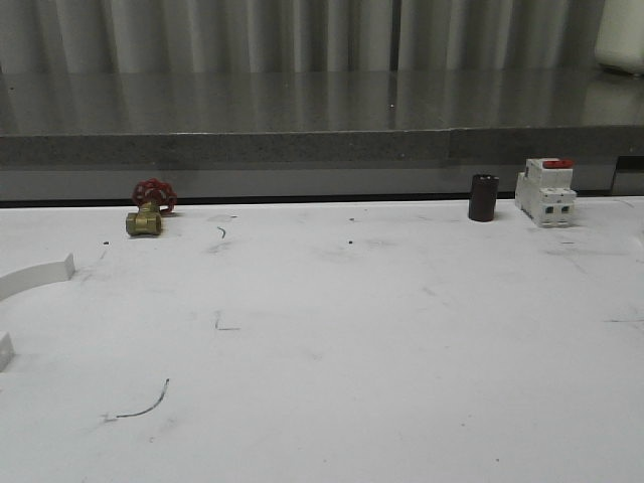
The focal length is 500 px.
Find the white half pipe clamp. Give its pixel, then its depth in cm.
(11, 284), 45.0 cm
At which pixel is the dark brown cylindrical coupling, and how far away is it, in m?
(484, 188), 0.575 m
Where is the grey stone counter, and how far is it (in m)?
(99, 135), 0.624 m
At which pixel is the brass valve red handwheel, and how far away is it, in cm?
(154, 198), 60.0 cm
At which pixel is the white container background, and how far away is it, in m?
(620, 32), 1.014 m
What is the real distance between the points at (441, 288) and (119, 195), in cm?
45.0
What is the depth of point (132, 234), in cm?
56.4
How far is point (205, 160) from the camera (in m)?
0.629
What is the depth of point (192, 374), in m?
0.354
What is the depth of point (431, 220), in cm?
59.8
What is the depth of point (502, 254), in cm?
51.8
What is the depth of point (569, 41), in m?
1.258
